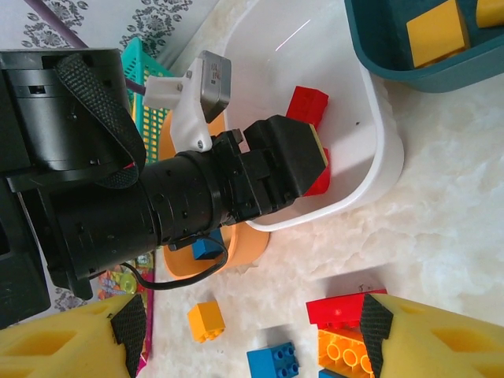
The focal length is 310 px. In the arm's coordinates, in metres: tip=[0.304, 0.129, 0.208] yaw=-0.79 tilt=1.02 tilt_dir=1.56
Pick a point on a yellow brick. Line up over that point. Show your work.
Yellow brick: at (432, 32)
Spot straight below the gripper: (461, 276)
Gap right in the image: about 0.015 m, ignoring height (the point only appears left of the landing spot because of the viewpoint)
Gap up in the image: about 0.168 m
Image right, in the arm's axes = (cos(yaw), sin(yaw)) = (cos(-0.79), sin(-0.79)) = (0.704, -0.710)
Image up, in the arm's axes = (-sin(yaw), cos(yaw)) = (0.710, 0.704)
Move = gap right * image right + gap up * image up = 0.015 * (0.704, -0.710) + 0.168 * (0.710, 0.704) = (0.130, 0.108) m
New position = tip + move = (0.304, 0.129) + (0.130, 0.108) = (0.434, 0.237) m
Length of the move = sqrt(0.130^2 + 0.108^2) = 0.169 m
Already lined up (within 0.02 m)? 0.169 >= 0.02, so no
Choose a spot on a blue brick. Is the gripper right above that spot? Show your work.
Blue brick: at (207, 249)
Spot straight below the gripper: (461, 276)
Gap right in the image: about -0.273 m
Gap up in the image: about 0.024 m
Image right, in the arm's axes = (cos(yaw), sin(yaw)) = (cos(-0.79), sin(-0.79)) = (0.704, -0.710)
Image up, in the arm's axes = (-sin(yaw), cos(yaw)) = (0.710, 0.704)
Move = gap right * image right + gap up * image up = -0.273 * (0.704, -0.710) + 0.024 * (0.710, 0.704) = (-0.175, 0.211) m
New position = tip + move = (0.304, 0.129) + (-0.175, 0.211) = (0.129, 0.340) m
Length of the move = sqrt((-0.175)^2 + 0.211^2) = 0.274 m
Lined up (within 0.02 m)? 0.274 >= 0.02, so no
